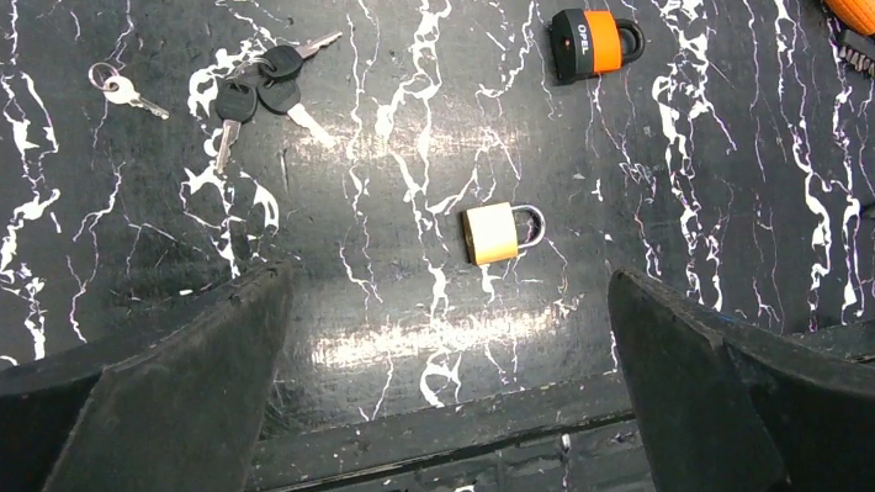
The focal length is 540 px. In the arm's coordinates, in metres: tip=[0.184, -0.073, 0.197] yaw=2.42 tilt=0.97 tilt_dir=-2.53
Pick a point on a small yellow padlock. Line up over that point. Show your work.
Small yellow padlock: pixel (493, 243)
Going straight down, the gripper lands at: (351, 255)
Offset right in the picture ≈ 0.089 m
Offset up in the picture ≈ 0.008 m
Picture right, in the arm's axes = (cos(yaw), sin(yaw)) = (cos(2.42), sin(2.42)) = (-0.751, 0.661)
Picture up, in the arm's axes = (-sin(yaw), cos(yaw)) = (-0.661, -0.751)
Move = offset right × picture right + offset up × picture up = 0.089 × (-0.751, 0.661) + 0.008 × (-0.661, -0.751) = (-0.072, 0.053) m
New position = tip + move = (0.184, -0.073) + (-0.072, 0.053) = (0.112, -0.020) m
Distance to move = √((-0.072)² + 0.053²) = 0.089 m
Lined up already (within 0.02 m)? 0.089 ≥ 0.02, so no
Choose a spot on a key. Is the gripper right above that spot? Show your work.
Key: pixel (236, 100)
Going straight down, the gripper lands at: (351, 255)
Offset right in the picture ≈ -0.067 m
Offset up in the picture ≈ 0.090 m
Picture right, in the arm's axes = (cos(yaw), sin(yaw)) = (cos(2.42), sin(2.42)) = (-0.751, 0.661)
Picture up, in the arm's axes = (-sin(yaw), cos(yaw)) = (-0.661, -0.751)
Move = offset right × picture right + offset up × picture up = -0.067 × (-0.751, 0.661) + 0.090 × (-0.661, -0.751) = (-0.009, -0.112) m
New position = tip + move = (0.184, -0.073) + (-0.009, -0.112) = (0.175, -0.185) m
Distance to move = √((-0.009)² + (-0.112)²) = 0.112 m
Lined up (within 0.02 m)? 0.112 ≥ 0.02, so no
